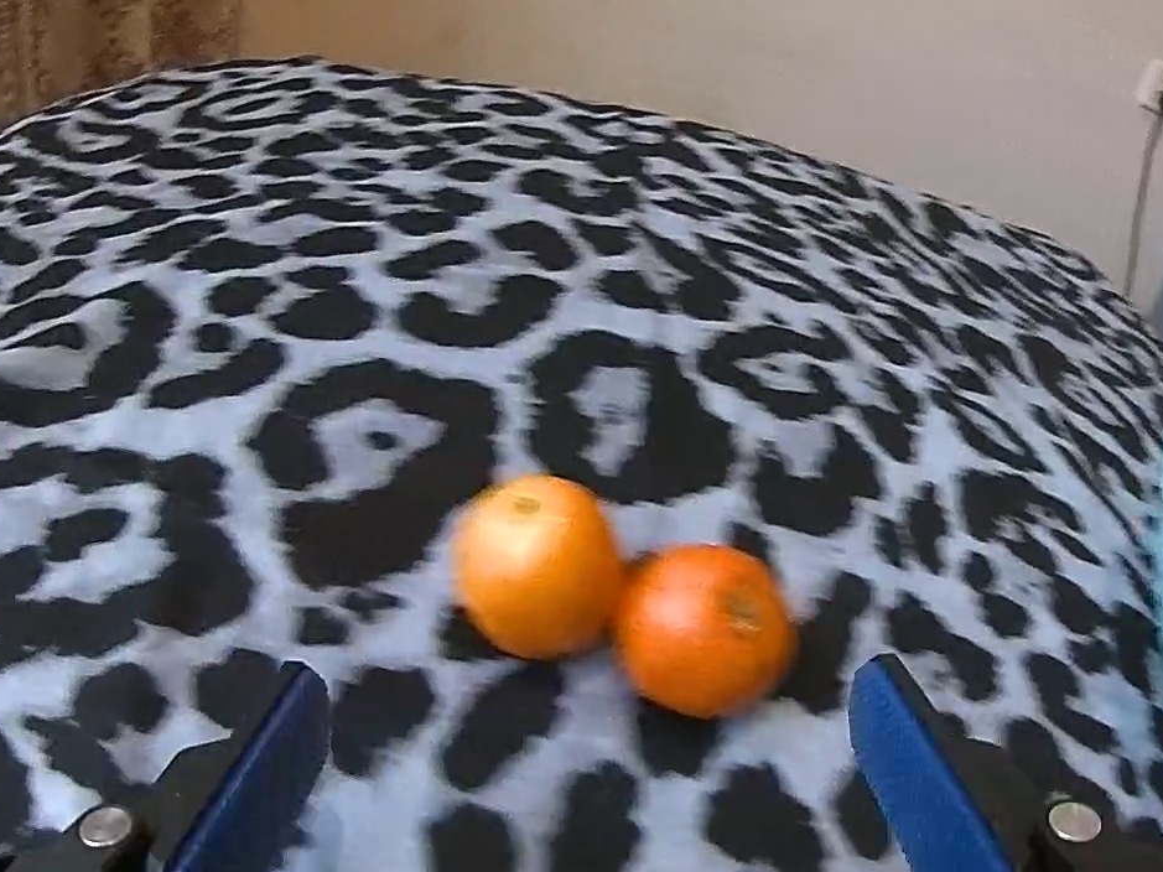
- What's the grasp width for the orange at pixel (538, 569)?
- It measures about 3.5 cm.
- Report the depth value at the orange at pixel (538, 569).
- The depth is 15.2 cm.
